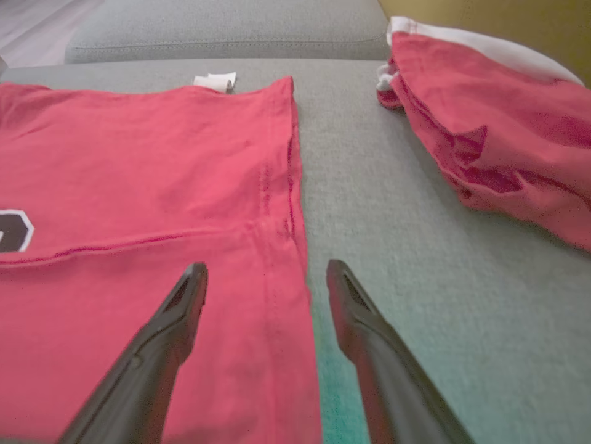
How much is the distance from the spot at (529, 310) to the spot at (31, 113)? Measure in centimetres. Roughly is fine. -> A string stretched from the spot at (529, 310) to the spot at (31, 113) would measure 32 cm.
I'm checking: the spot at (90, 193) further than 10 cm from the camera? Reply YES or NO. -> YES
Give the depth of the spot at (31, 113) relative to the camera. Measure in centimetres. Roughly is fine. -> The range from the camera to the spot at (31, 113) is 20 cm.
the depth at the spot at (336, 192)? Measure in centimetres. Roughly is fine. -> In camera coordinates, the spot at (336, 192) has a depth of 18 cm.
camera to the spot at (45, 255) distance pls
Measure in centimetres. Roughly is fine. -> Measured from the camera, the spot at (45, 255) is 13 cm away.
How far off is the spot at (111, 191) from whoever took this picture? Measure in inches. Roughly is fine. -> The estimated depth of the spot at (111, 191) from the camera is 7 in.
